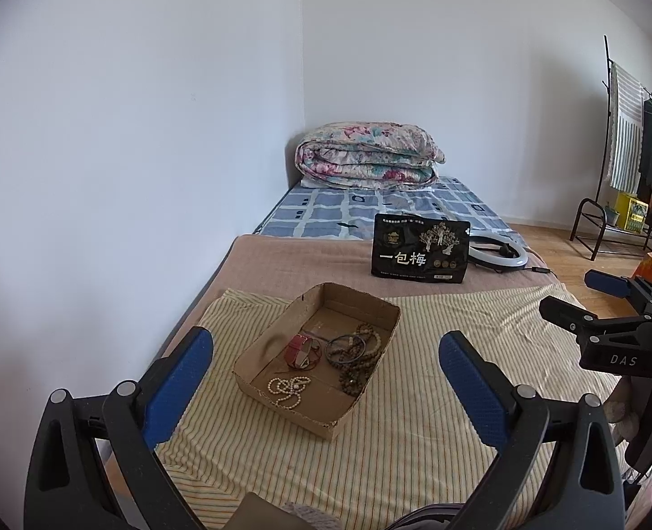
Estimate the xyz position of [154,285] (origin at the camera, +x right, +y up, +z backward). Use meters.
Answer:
(-0.320, -0.042, -0.448)

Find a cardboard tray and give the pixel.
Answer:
[353,408]

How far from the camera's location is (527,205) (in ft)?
5.641

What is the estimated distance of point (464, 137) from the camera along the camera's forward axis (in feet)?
5.101

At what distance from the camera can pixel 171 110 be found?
41.9cm

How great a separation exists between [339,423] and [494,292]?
501 millimetres

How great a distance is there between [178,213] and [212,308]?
0.212 meters

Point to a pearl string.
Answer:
(288, 386)

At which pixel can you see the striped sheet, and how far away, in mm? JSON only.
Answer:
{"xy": [435, 418], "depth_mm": 342}

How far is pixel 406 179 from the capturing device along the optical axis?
1309 mm

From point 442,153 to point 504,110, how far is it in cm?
82.8

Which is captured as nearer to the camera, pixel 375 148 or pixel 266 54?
pixel 266 54

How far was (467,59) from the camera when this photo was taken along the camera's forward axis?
49.67 inches

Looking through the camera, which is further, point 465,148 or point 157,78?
point 465,148

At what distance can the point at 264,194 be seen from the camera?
1.042 m

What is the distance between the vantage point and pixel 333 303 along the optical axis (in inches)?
21.55

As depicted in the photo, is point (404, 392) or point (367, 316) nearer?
point (404, 392)

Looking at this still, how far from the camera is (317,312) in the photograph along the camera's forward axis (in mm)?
542

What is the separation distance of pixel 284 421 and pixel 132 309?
308 mm

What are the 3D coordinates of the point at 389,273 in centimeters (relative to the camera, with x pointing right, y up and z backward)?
(15.2, -2.1, -65.4)
